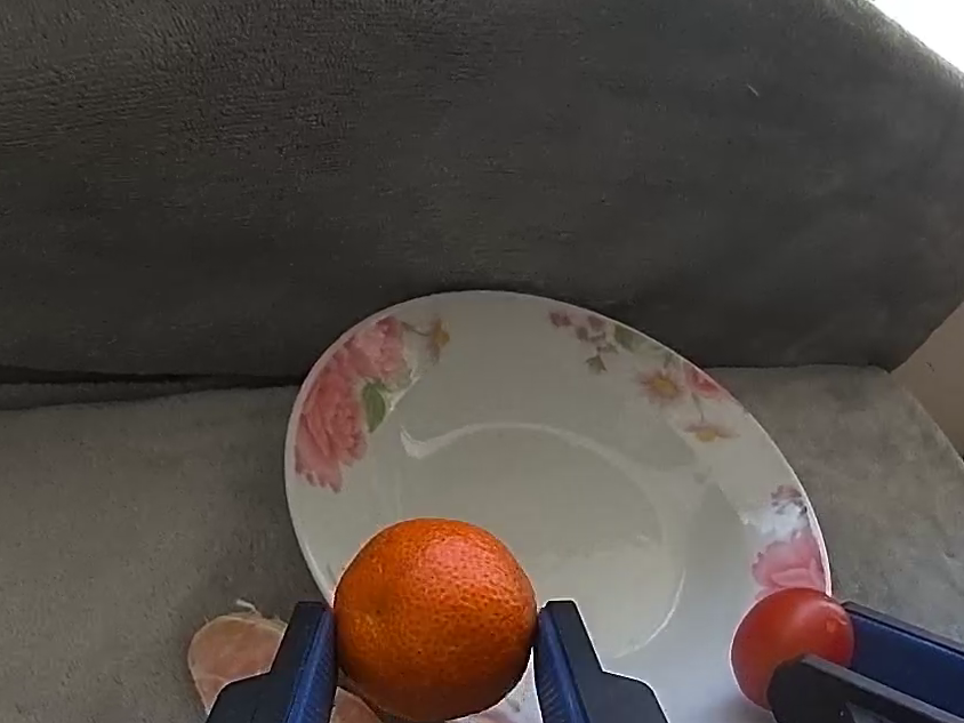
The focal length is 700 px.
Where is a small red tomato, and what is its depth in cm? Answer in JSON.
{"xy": [795, 621], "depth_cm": 15.5}
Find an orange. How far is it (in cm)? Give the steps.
Pixel: (434, 601)
Opposite edges: (435, 519), (435, 720)
Size in pixels = 720 - 519 = 201 px
Physical size: about 3.4 cm
Distance from the camera = focal length * physical size / size in pixels = 700 * 3.4 / 201 = 11.8 cm
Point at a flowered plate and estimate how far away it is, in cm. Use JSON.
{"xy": [536, 420], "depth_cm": 25.0}
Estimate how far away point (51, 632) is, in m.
0.16
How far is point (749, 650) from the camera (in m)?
0.16
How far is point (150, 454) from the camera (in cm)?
20.6
